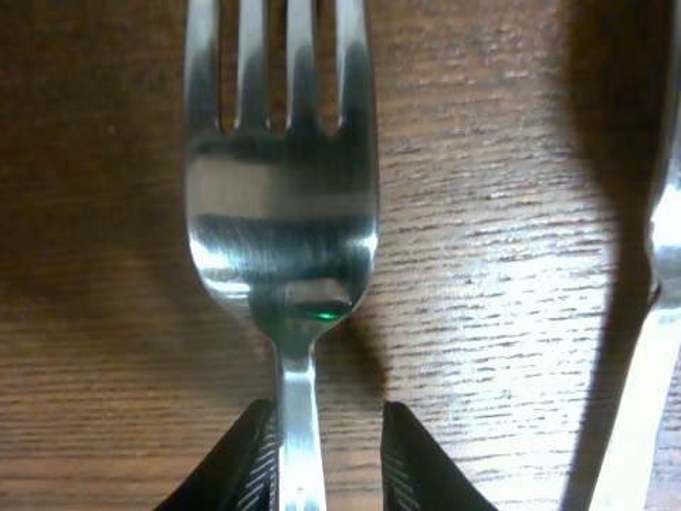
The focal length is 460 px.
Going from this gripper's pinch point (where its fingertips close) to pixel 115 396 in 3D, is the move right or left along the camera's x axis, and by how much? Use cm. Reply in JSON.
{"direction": "left", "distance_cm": 4.6}

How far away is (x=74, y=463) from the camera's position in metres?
0.108

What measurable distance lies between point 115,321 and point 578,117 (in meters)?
0.091

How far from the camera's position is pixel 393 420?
0.269ft

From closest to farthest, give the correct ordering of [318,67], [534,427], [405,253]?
1. [318,67]
2. [405,253]
3. [534,427]

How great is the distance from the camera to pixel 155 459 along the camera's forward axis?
0.352 feet

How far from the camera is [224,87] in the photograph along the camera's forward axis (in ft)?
0.213

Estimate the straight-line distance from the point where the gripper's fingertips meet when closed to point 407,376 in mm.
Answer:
20

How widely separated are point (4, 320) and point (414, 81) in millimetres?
90

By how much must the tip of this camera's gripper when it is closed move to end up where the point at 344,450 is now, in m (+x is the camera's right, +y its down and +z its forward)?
(0.004, 0.011, 0.012)

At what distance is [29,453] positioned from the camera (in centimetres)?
10.6

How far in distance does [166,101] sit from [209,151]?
1.6cm

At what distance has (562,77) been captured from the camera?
0.071 metres

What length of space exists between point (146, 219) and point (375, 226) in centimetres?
4.1

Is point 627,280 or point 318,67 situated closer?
point 318,67

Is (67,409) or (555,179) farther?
(67,409)

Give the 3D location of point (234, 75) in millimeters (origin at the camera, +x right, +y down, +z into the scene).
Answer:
(-15, -25, 65)

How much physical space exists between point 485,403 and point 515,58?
2.72 inches

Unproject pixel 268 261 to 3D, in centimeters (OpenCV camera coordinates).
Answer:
(-1.0, 0.1, 6.6)

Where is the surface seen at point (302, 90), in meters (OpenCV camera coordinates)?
(-0.005, -0.022, 0.062)

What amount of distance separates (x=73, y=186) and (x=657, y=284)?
9.8 centimetres

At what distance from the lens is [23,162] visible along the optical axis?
75 mm

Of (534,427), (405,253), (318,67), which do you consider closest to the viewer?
(318,67)

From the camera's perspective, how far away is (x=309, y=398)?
0.095 m

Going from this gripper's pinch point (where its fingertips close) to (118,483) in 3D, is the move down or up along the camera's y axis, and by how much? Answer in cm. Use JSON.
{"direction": "down", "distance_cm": 2.2}

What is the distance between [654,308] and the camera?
0.279 feet

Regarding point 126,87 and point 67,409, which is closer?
point 126,87
